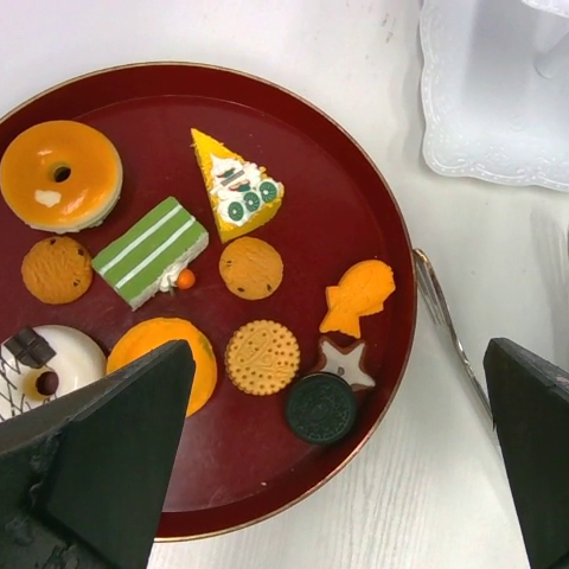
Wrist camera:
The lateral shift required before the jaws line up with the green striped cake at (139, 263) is 121 mm left.
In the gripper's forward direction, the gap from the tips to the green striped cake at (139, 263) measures 127 mm.
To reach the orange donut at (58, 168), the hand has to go left.
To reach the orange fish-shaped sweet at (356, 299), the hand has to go right.
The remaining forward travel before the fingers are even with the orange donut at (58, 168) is 171 mm.
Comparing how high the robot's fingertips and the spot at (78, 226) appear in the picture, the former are lower.
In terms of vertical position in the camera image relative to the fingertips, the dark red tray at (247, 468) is further down.
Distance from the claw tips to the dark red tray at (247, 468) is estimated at 209 mm.
